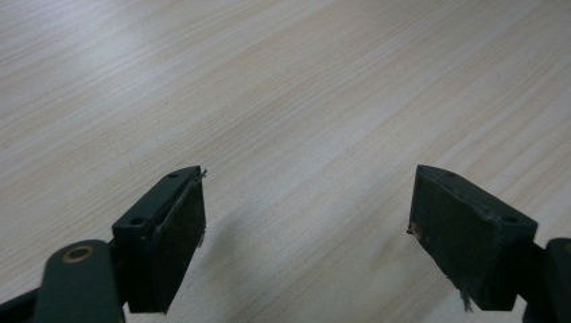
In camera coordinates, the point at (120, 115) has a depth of 14.0 cm.
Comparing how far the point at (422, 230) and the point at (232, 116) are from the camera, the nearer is the point at (422, 230).
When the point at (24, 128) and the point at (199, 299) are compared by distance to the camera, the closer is the point at (199, 299).
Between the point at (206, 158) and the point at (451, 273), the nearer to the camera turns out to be the point at (451, 273).
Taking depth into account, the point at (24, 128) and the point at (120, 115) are 4.4 cm apart.
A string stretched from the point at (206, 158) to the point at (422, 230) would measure 9.0 cm.
